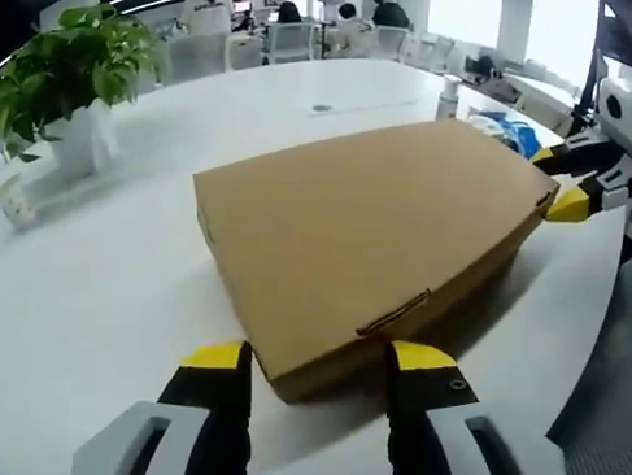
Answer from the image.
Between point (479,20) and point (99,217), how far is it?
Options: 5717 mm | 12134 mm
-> 5717 mm
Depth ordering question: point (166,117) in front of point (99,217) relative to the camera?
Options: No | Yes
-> No
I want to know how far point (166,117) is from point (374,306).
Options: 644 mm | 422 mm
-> 644 mm
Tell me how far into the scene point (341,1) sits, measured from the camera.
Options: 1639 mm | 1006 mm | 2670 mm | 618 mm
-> 2670 mm
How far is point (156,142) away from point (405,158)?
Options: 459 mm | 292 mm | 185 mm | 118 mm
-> 459 mm
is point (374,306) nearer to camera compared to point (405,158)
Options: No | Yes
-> Yes
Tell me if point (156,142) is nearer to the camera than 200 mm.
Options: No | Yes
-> No
